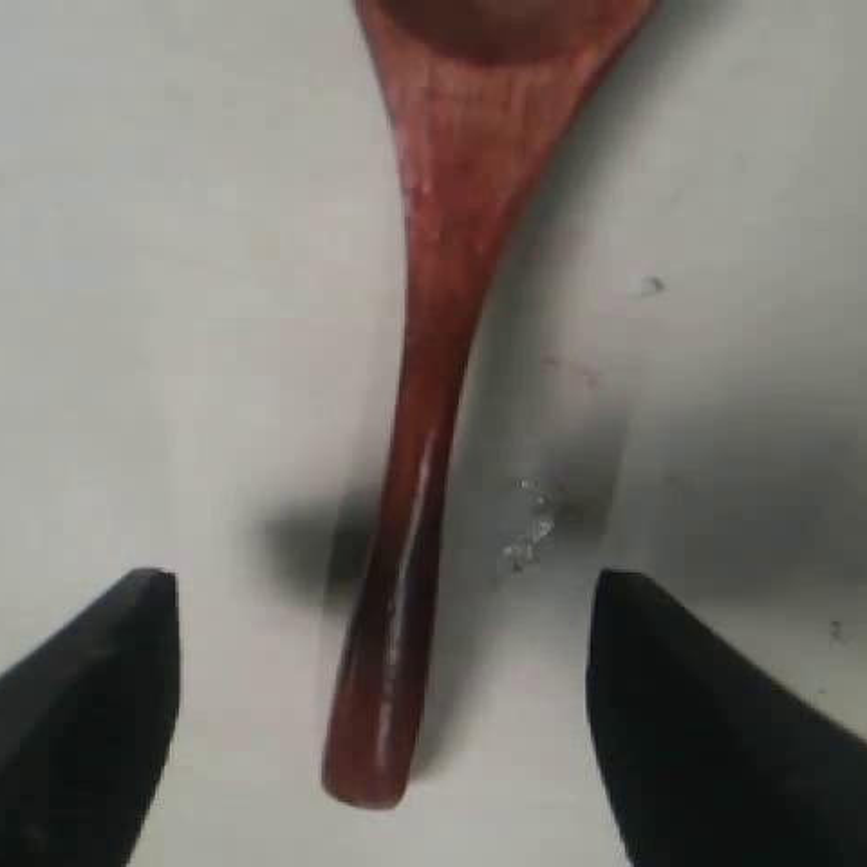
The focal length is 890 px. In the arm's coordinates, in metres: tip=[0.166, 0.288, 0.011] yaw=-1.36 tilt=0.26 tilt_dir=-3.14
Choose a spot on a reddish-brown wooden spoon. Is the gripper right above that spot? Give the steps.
Reddish-brown wooden spoon: pixel (486, 80)
Spot straight below the gripper: (391, 602)
Offset right in the picture ≈ 0.006 m
Offset up in the picture ≈ 0.071 m
Picture right, in the arm's axes = (cos(yaw), sin(yaw)) = (cos(-1.36), sin(-1.36)) = (0.209, -0.978)
Picture up, in the arm's axes = (-sin(yaw), cos(yaw)) = (0.978, 0.209)
Move = offset right × picture right + offset up × picture up = 0.006 × (0.209, -0.978) + 0.071 × (0.978, 0.209) = (0.071, 0.009) m
New position = tip + move = (0.166, 0.288) + (0.071, 0.009) = (0.237, 0.297) m
Distance to move = √(0.071² + 0.009²) = 0.072 m
Lined up (within 0.02 m)? 0.072 ≥ 0.02, so no
